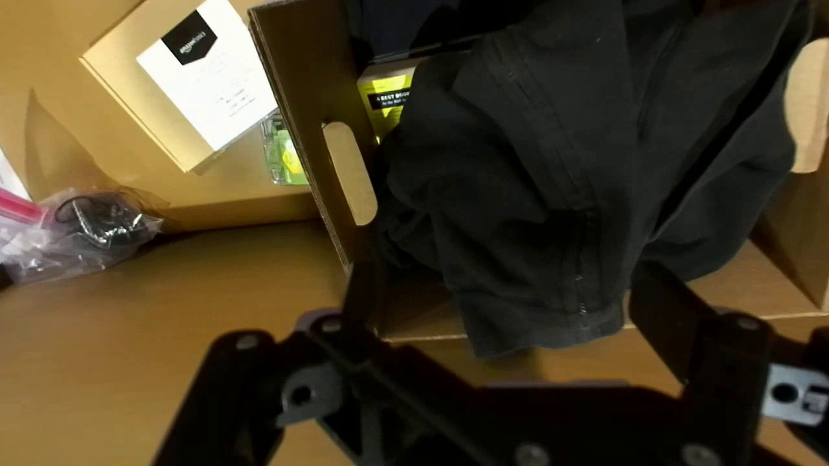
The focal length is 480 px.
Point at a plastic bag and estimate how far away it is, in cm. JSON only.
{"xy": [90, 232], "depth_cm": 63.7}
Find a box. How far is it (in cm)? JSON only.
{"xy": [309, 65], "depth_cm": 39.3}
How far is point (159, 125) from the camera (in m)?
0.583
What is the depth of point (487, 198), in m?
0.376
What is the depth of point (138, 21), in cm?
52.9
